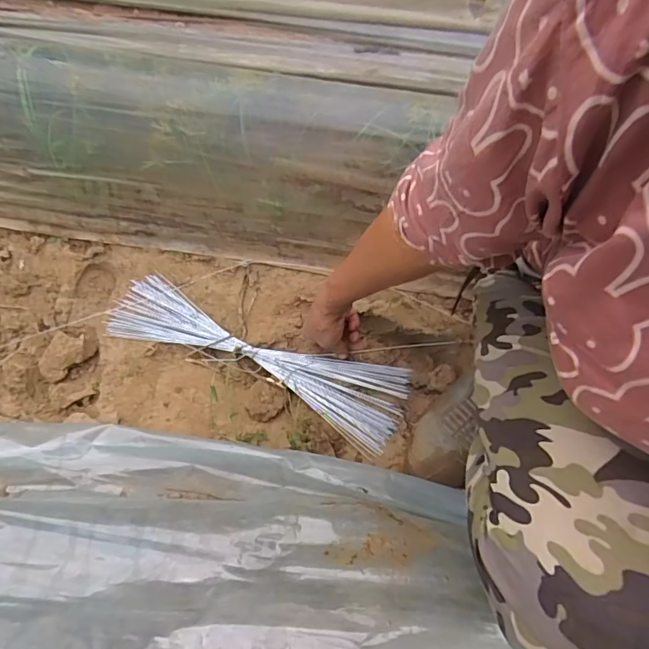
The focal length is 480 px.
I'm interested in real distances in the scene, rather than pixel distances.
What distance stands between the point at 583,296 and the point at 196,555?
0.367 m

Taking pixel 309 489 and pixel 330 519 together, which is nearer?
pixel 330 519

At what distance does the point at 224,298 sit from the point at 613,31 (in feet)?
2.070

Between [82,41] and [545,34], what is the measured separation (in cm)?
69.0

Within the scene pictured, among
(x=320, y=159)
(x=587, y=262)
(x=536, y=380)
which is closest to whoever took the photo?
(x=587, y=262)

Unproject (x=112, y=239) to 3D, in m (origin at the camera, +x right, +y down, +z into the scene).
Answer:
(-0.330, -0.132, 0.743)

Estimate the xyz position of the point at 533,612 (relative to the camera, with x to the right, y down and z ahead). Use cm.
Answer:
(12.7, 17.5, 29.0)

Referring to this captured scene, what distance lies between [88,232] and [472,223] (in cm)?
64.0

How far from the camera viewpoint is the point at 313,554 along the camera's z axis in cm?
42.1

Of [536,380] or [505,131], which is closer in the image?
[505,131]

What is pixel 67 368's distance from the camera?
70.0cm

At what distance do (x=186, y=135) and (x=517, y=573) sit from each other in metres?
0.593

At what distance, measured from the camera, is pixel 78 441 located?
53.3 centimetres

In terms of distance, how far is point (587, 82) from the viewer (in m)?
0.176

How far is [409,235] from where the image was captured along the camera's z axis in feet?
1.297

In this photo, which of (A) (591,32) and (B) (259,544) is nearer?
(A) (591,32)

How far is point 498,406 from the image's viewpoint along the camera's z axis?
14.86 inches

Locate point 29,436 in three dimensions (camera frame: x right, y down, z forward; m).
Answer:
(-0.324, 0.122, 0.524)

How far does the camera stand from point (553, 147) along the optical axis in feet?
0.663

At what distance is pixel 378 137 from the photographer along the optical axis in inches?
23.77

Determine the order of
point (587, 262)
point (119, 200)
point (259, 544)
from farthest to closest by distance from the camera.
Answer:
point (119, 200) > point (259, 544) > point (587, 262)

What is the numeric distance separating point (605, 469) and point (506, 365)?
11.4 cm

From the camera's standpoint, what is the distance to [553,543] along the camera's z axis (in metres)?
0.293
